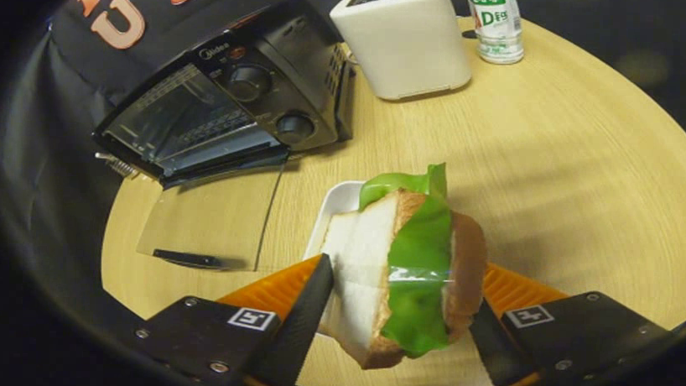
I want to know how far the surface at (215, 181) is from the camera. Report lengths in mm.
approx. 357 millimeters
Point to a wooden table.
(586, 173)
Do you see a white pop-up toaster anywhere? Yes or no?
yes
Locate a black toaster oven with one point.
(234, 93)
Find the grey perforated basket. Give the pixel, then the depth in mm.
This photo doesn't show any grey perforated basket.
